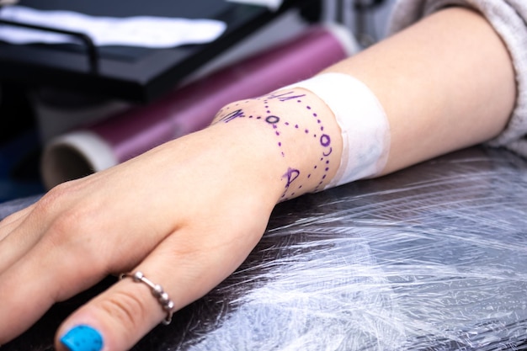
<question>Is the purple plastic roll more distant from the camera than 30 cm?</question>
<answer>Yes</answer>
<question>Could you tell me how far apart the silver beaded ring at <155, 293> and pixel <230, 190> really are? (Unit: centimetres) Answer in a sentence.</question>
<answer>The direct distance between the silver beaded ring at <155, 293> and pixel <230, 190> works out to 5 cm.</answer>
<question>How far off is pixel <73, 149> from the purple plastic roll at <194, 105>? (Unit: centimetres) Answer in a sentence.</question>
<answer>A straight line from the purple plastic roll at <194, 105> to pixel <73, 149> would be 10 cm long.</answer>
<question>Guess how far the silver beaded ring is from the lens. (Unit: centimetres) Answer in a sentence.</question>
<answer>The camera sees the silver beaded ring at a depth of 32 cm.</answer>
